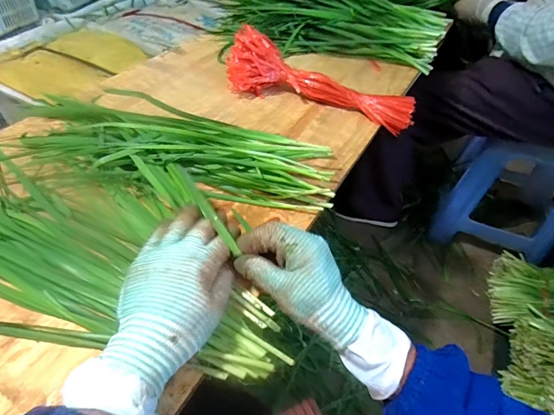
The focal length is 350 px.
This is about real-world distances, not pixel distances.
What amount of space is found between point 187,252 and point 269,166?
0.188 metres

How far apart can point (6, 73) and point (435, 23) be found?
1219 millimetres

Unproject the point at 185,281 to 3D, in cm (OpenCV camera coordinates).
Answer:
(-7.2, 5.9, 28.1)

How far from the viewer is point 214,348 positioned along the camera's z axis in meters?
0.308

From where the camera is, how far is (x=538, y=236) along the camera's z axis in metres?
1.077

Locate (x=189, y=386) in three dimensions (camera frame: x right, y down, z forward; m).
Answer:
(-0.072, 0.149, 0.294)

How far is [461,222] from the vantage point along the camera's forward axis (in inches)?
46.15

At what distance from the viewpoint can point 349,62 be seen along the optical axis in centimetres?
72.1

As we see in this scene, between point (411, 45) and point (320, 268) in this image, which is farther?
point (411, 45)

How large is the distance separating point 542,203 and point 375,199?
663 millimetres

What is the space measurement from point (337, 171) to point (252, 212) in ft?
0.470

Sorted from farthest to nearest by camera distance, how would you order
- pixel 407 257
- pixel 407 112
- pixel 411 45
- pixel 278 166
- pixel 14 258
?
pixel 407 257
pixel 411 45
pixel 407 112
pixel 278 166
pixel 14 258

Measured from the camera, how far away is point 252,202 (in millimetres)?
437

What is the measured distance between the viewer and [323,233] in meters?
1.215

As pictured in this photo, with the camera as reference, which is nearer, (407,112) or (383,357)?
(383,357)

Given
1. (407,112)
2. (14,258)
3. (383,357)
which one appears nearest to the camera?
(383,357)

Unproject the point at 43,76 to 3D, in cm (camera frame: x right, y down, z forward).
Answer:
(-72.7, -41.0, 110.7)

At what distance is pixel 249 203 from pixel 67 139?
279 mm

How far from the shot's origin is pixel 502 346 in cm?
97.5

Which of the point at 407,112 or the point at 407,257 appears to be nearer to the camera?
the point at 407,112

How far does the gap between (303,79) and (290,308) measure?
41.6cm

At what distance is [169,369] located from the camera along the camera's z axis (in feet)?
0.846

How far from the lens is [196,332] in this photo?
274 millimetres
